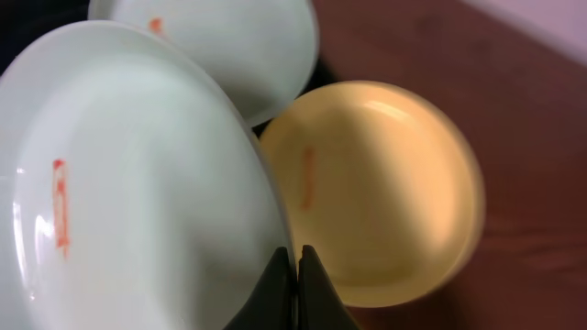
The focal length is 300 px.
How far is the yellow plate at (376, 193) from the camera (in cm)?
24.7
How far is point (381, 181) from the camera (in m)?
0.27
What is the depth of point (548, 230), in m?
0.33
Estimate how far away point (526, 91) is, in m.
0.40
